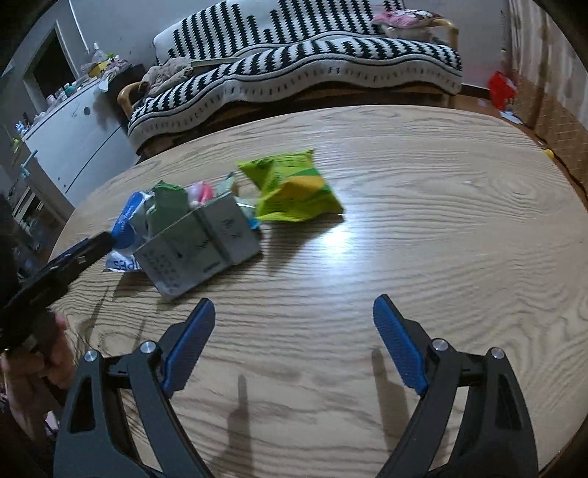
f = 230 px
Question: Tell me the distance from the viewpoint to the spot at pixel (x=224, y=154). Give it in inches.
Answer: 11.9 inches.

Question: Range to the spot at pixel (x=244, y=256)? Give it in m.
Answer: 0.183 meters.

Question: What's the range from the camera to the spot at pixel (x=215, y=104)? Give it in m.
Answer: 0.760 meters.

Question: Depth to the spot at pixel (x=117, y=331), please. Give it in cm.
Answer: 17.3 centimeters.

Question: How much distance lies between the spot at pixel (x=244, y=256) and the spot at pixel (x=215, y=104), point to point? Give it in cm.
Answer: 86.0 centimeters.

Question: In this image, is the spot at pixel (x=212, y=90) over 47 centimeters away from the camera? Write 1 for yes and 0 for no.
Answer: 1

